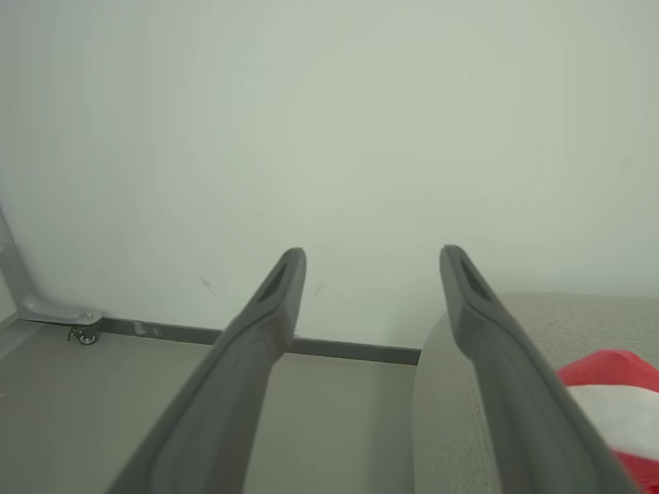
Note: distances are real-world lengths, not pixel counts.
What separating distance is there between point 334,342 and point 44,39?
80.6cm

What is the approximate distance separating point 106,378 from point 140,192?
1.404 ft

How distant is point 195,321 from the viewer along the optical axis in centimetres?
86.2

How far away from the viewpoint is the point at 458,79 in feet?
1.693

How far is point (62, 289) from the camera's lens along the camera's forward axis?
2.966 feet

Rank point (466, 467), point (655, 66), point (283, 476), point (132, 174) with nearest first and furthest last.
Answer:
point (466, 467) → point (655, 66) → point (283, 476) → point (132, 174)

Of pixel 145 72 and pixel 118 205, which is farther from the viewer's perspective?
pixel 118 205

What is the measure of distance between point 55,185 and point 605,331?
1.014m

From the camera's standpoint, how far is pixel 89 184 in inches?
29.94

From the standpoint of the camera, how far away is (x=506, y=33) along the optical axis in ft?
1.554

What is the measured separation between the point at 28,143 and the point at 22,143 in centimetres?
1.5

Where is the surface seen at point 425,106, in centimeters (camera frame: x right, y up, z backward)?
(15.4, 22.1, -54.5)

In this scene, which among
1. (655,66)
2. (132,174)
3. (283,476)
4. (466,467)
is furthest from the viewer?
(132,174)

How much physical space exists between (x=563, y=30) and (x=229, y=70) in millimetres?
503

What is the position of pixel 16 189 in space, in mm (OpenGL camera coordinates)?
(-693, 126, -807)

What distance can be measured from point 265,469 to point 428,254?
493mm

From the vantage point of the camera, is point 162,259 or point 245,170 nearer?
point 245,170

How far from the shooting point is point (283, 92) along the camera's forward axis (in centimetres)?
59.3

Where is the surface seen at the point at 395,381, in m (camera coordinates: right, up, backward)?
(0.154, -0.309, -0.753)

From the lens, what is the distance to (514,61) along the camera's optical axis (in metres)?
0.486

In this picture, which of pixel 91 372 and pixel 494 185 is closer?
pixel 494 185

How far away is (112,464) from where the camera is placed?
592mm

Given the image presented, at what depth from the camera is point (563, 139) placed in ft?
1.674
